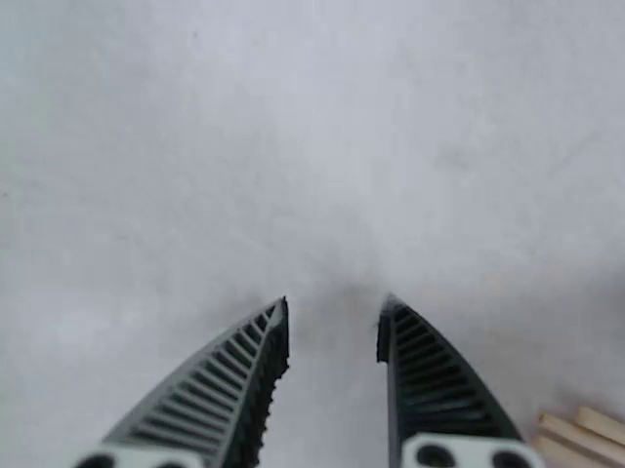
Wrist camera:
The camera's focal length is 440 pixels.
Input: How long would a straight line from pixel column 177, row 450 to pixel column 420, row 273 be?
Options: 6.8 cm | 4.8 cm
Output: 6.8 cm
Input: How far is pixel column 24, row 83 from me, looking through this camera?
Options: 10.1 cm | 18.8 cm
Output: 10.1 cm
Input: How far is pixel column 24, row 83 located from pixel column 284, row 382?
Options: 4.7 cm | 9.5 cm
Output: 9.5 cm
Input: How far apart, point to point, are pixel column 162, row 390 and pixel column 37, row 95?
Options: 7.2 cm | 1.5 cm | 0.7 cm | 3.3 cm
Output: 7.2 cm
